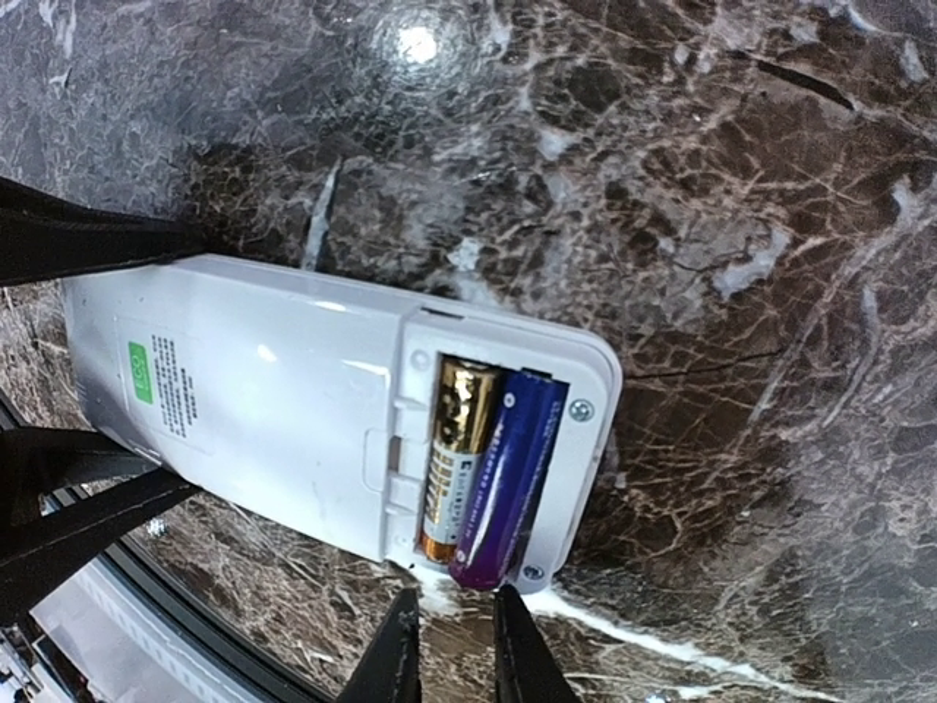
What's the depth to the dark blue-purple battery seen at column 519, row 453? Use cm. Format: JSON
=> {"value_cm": 7.9}
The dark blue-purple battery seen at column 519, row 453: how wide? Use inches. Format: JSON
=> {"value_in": 0.4}
